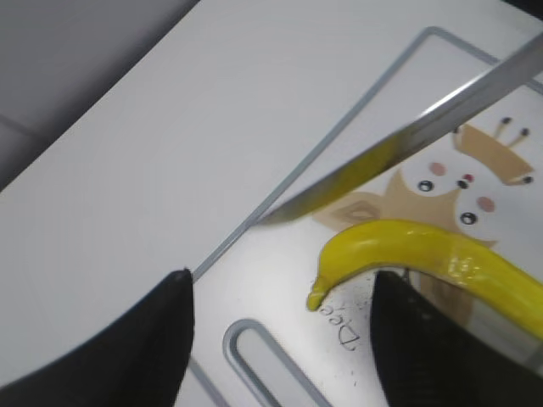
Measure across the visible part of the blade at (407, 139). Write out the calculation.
Actual span ~ 2.4 cm
Edge pixels: (401, 129), (416, 152)
Span in the image = sqrt((416 - 401)**2 + (152 - 129)**2) = 27 px
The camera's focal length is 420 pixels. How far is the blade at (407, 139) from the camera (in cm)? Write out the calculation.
Depth = focal length * actual span / span in the image = 420 * 2.4 / 27 = 37.3 cm
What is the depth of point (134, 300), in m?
0.384
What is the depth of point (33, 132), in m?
0.461
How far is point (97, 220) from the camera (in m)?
0.419
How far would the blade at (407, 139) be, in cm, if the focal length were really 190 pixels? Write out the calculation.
Depth = focal length * actual span / span in the image = 190 * 2.4 / 27 = 16.9 cm
